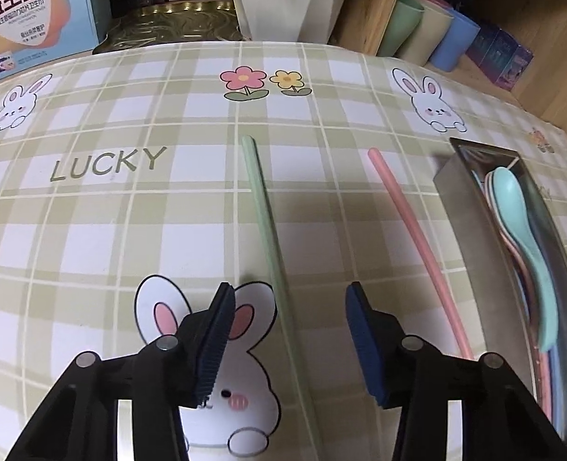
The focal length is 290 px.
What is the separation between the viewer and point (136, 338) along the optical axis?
0.122 m

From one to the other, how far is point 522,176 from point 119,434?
1.076 ft

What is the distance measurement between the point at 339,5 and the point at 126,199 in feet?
0.992

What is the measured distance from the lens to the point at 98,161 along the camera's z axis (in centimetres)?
16.6

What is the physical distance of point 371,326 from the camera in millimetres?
85

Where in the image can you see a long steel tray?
(454, 194)

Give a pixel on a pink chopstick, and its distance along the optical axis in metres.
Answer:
[412,231], 0.173 metres

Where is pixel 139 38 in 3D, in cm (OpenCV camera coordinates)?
(-20.5, -26.6, 29.8)

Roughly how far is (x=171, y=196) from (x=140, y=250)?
0.124ft

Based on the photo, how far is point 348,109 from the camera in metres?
0.225

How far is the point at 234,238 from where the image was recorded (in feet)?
0.511

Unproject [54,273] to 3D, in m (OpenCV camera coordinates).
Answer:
(-0.133, 0.027, 0.127)

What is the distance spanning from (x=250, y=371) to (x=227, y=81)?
0.728 feet

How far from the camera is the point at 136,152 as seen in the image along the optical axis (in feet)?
0.571

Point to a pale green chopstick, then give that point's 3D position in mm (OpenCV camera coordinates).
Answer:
(272, 240), at (-6, 6, 159)

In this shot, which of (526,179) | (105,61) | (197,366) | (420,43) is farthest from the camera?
(420,43)

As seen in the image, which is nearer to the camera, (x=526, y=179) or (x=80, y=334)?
(x=80, y=334)

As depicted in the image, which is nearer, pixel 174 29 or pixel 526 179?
pixel 526 179

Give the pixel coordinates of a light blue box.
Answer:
(30,2)

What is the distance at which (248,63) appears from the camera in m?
0.240

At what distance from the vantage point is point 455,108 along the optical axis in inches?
10.56
